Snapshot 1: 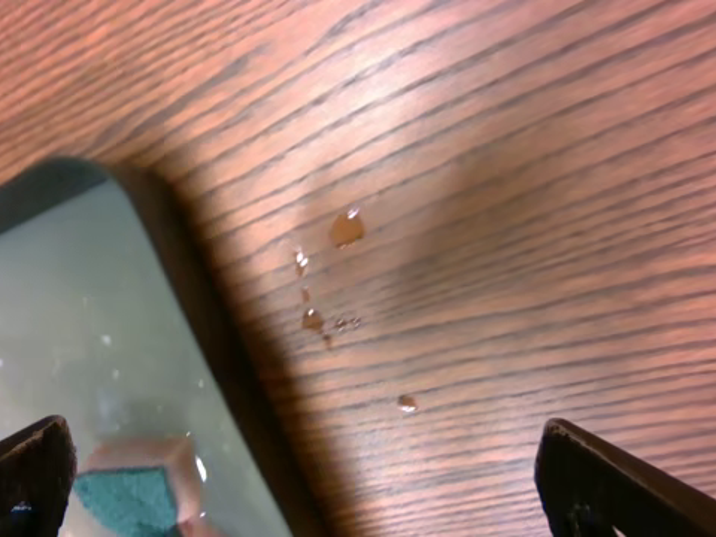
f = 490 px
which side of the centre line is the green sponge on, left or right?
left
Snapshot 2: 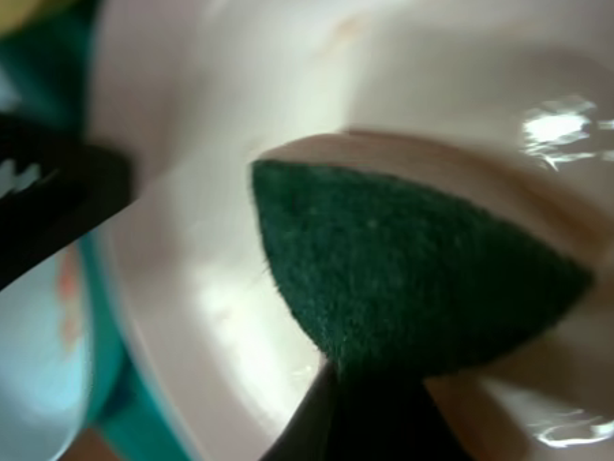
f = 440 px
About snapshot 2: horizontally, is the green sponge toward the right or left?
right
